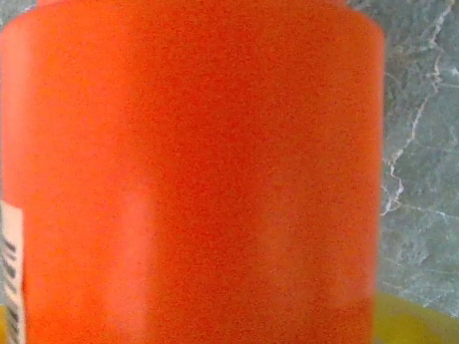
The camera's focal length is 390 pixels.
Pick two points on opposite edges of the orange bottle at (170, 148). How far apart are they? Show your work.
Actual size ≈ 5.5 cm
Edge pixels: (2, 148), (380, 148)
Apparent size = 380 - 2 = 378 px
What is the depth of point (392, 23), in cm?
8.6
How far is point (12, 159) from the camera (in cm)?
5.5
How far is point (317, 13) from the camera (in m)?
0.048
